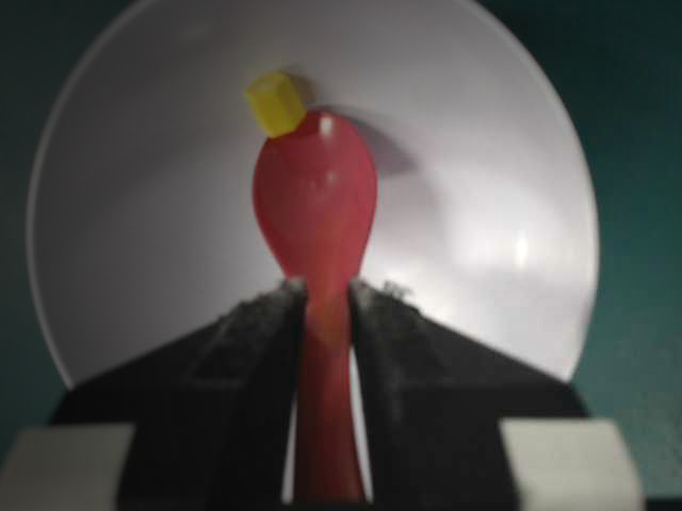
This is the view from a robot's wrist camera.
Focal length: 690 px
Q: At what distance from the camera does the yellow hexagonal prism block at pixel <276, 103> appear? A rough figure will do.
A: 198mm
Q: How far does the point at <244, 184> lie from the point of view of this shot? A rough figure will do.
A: 230mm
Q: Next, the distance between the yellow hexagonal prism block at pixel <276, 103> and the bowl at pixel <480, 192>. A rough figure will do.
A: 66mm
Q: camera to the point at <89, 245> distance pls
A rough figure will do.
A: 206mm
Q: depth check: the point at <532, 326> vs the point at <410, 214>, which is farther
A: the point at <410, 214>
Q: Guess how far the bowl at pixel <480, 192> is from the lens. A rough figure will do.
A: 210mm
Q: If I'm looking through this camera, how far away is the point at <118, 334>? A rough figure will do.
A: 209mm
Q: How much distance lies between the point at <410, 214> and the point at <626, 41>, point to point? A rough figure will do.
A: 87mm
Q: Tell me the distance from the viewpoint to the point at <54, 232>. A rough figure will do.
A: 199mm
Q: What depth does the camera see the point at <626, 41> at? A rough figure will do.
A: 220mm
